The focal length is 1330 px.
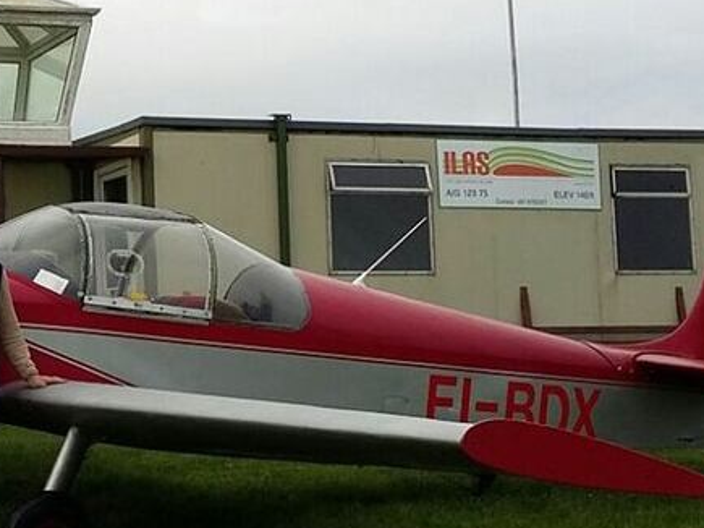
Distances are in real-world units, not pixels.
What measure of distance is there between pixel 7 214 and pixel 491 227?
5749 millimetres

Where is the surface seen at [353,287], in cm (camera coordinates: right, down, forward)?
(1, 14, 766)

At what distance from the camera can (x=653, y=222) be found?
665 inches

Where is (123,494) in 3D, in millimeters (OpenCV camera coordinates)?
(-1367, 1381, 7894)

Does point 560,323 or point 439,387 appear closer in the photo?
point 439,387

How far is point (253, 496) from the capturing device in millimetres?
8197

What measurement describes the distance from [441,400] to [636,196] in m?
9.99

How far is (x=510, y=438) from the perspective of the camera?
434 cm

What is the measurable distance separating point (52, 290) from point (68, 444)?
2.76 ft

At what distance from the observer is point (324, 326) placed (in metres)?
7.20

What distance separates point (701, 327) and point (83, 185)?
8748mm

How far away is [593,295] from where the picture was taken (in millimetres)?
16545

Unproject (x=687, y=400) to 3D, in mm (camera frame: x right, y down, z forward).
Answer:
(2114, 864, 8440)

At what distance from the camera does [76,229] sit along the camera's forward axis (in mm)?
6764

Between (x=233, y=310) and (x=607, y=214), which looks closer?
(x=233, y=310)

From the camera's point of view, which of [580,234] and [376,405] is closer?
[376,405]

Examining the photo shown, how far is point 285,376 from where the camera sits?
7032mm

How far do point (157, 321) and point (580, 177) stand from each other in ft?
35.3

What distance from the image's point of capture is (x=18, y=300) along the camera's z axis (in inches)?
253

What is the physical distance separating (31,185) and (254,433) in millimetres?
10292

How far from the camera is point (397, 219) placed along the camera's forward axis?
15.9 meters
